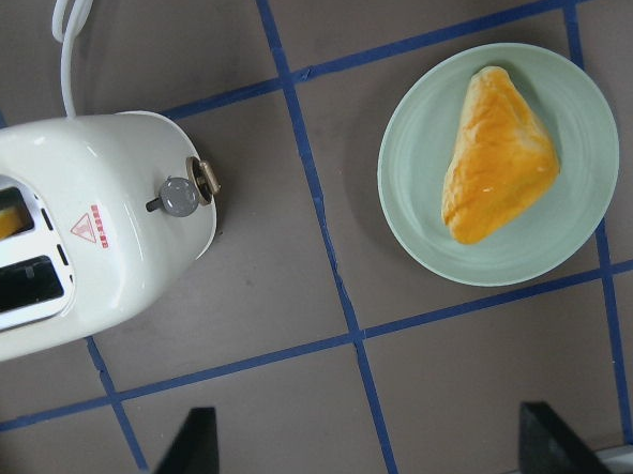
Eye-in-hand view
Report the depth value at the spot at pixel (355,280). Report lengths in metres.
0.46
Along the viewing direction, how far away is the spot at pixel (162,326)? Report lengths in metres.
0.47
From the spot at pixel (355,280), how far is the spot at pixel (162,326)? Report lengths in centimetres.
19
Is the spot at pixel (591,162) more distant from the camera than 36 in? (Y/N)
N
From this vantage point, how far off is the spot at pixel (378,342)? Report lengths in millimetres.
474
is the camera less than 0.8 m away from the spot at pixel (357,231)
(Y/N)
Y
